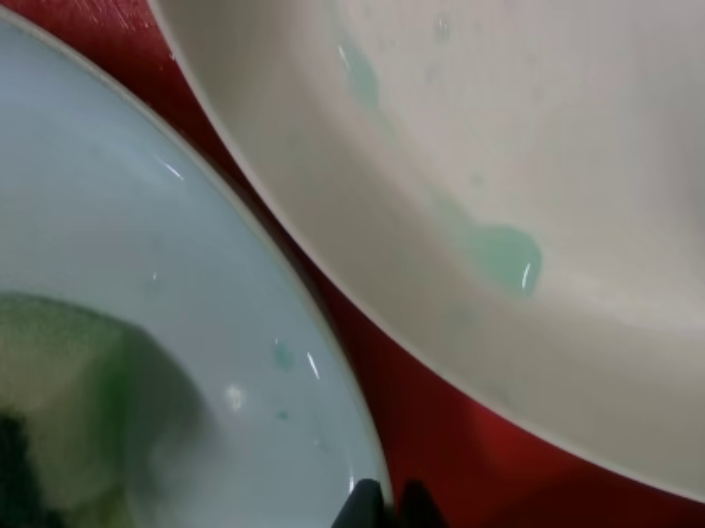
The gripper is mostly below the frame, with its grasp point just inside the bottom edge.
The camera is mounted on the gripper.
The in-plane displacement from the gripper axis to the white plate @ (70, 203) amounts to 5.9 cm to the left and 4.6 cm up.
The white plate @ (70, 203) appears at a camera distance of 10.0 cm.
